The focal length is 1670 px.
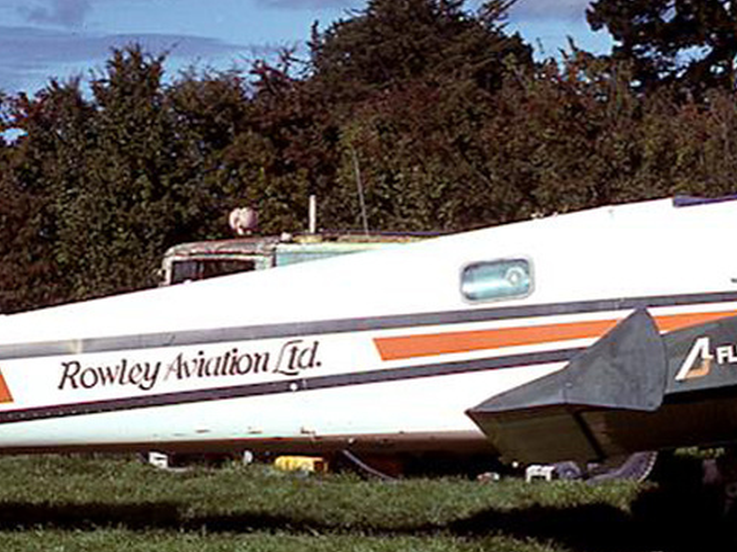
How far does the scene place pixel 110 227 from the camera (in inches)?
952

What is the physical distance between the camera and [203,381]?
35.5ft

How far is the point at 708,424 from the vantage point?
907 centimetres

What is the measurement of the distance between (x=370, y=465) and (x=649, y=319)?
7211 mm

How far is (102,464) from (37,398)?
4.78 meters

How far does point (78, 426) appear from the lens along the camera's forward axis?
1096 cm

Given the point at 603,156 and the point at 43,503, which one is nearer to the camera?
the point at 43,503

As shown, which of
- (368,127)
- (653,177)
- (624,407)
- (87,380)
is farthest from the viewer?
(368,127)

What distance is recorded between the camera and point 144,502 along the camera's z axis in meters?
12.9

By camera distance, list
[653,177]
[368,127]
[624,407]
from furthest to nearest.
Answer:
[368,127] → [653,177] → [624,407]

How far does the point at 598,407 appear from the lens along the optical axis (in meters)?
7.93

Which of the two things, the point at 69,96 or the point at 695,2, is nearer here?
the point at 69,96

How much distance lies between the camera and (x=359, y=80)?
46.0m

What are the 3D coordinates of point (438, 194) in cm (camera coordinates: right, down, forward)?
(100, -116, 2382)

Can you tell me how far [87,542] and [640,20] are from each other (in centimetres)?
3805

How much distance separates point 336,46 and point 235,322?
4113 cm

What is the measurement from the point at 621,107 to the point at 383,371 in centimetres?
1635

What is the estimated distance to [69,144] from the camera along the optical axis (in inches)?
1010

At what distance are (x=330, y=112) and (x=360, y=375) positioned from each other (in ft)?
59.1

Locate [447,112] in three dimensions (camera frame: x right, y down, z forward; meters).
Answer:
(1.34, -2.76, 28.28)

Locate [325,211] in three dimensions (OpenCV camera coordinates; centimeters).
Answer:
(-64, -97, 2532)

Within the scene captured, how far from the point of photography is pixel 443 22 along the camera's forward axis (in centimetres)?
4655
